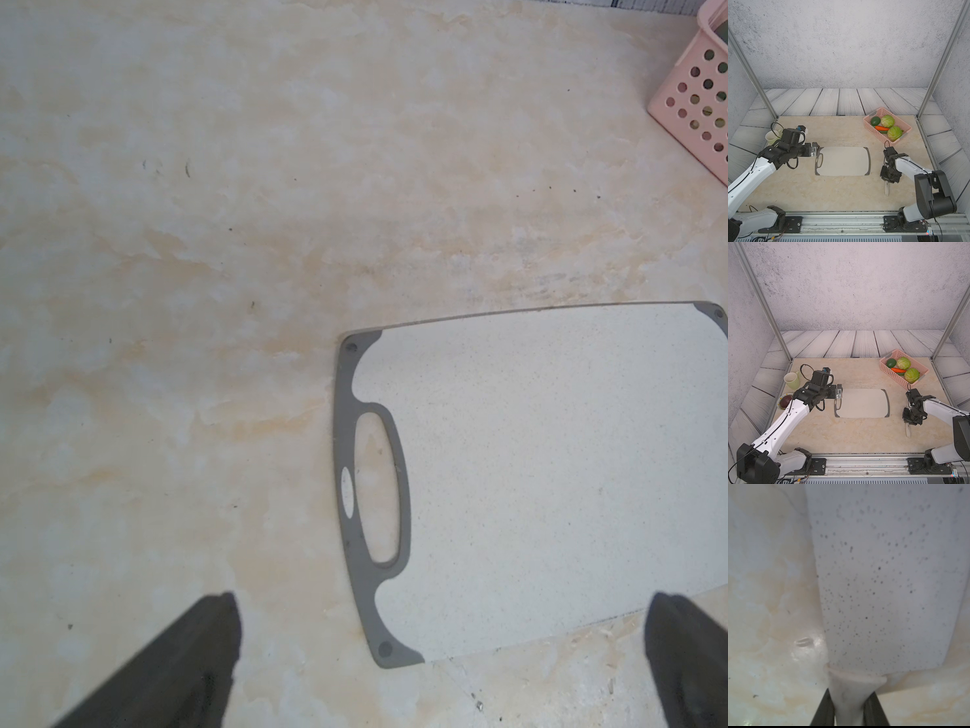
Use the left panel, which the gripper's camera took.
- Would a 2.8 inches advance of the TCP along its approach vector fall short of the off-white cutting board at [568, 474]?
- Yes.
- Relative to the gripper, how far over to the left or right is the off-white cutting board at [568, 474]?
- 102 millimetres to the right or so.
